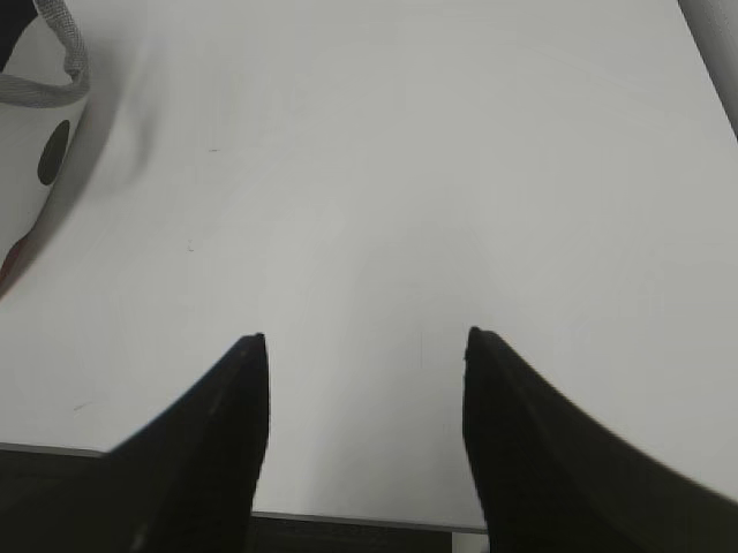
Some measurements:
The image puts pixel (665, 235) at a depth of 40.8 centimeters.
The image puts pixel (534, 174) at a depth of 44.4 centimeters.
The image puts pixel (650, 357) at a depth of 35.4 centimeters.
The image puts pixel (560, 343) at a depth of 35.9 centimeters.
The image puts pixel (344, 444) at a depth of 32.2 centimeters.
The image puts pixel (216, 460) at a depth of 8.3 centimeters.
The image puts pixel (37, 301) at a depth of 37.1 centimeters.
